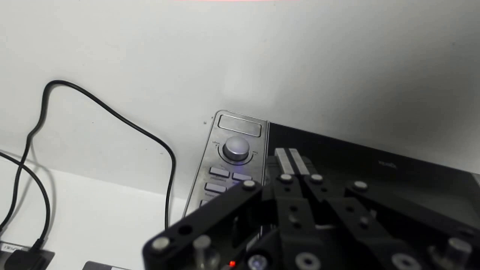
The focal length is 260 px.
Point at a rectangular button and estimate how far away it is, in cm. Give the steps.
Position in the image: (217, 171)
Endpoints: (209, 170), (229, 175)
Size in the image = sqrt((229 - 209)^2 + (175 - 170)^2) = 21 px
Actual size: about 2.4 cm
Depth = focal length * actual size / size in the image = 260 * 2.4 / 21 = 29.7 cm
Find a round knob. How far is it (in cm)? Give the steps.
Position in the image: (235, 146)
Endpoints: (222, 148), (249, 148)
Size in the image = 249 - 222 = 27 px
Actual size: about 3.2 cm
Depth = focal length * actual size / size in the image = 260 * 3.2 / 27 = 30.8 cm
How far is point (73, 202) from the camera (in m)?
0.543
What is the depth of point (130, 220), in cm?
54.3
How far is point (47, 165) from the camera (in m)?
0.571
